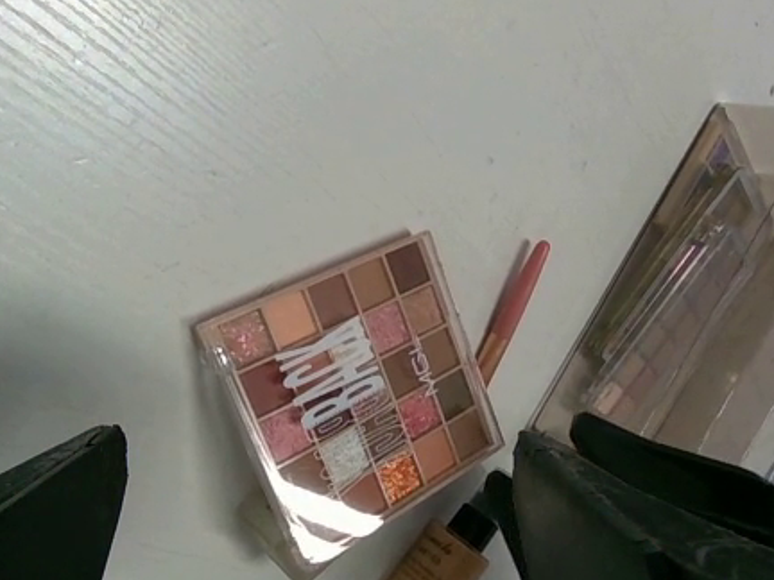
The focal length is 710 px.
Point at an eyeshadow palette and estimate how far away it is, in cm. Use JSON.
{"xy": [348, 371], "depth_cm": 27.5}
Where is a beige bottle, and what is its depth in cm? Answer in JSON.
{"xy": [436, 573], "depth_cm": 35.9}
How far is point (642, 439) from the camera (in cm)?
27.5
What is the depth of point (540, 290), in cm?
37.0
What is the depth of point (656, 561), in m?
0.080
